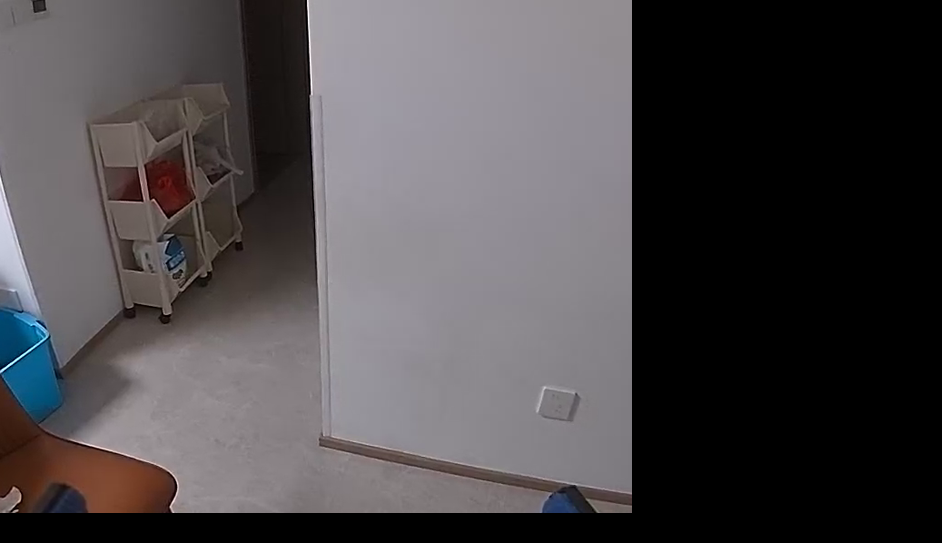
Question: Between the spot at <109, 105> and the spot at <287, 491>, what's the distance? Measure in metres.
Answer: 1.59

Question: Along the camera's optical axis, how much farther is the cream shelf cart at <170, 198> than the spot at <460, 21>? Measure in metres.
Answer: 1.18

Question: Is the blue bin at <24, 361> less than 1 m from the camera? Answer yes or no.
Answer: no

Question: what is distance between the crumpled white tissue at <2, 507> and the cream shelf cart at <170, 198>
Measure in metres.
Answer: 1.48

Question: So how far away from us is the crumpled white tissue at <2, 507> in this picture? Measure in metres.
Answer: 0.87

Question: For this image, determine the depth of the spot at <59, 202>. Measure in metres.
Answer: 1.89

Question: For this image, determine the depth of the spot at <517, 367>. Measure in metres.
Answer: 1.29

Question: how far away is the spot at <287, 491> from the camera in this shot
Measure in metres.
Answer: 1.48

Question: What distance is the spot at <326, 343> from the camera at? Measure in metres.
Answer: 1.46

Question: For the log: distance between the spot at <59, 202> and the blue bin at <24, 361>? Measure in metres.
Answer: 0.60

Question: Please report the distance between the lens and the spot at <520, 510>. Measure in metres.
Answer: 1.37

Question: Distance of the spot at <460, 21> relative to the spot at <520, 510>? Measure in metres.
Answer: 1.25

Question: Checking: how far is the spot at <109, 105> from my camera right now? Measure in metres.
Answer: 2.08

